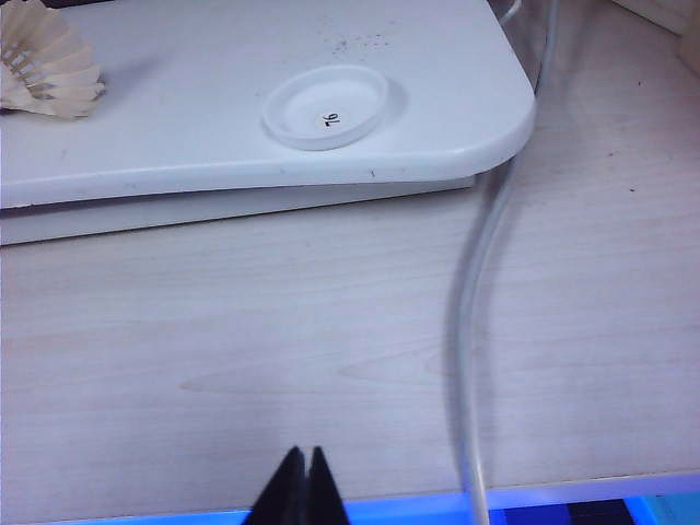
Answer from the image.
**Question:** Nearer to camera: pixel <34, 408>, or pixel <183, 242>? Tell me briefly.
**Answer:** Pixel <34, 408> is closer.

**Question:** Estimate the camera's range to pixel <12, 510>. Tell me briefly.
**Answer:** It's 20.6 cm away.

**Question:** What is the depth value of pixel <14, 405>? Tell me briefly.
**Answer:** Its depth is about 23.9 cm.

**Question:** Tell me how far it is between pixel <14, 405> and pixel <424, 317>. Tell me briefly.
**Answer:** Best guess: 20.2 cm.

